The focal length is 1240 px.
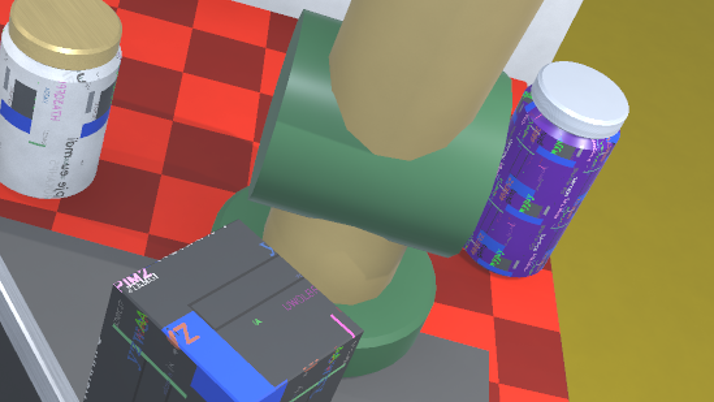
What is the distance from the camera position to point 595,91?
0.78m

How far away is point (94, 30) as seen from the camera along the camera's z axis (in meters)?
0.71

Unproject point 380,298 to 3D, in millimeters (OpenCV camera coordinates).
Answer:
(14, 59, 743)

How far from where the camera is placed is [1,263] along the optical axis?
46.6 centimetres

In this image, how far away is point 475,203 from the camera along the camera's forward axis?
0.66 m

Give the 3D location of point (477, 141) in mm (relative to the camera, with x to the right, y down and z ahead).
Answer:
(63, -31, 650)

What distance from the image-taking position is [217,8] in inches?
38.55

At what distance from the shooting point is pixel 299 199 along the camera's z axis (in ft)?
2.18

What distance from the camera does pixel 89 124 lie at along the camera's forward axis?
0.73m

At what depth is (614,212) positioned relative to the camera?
2.43 m
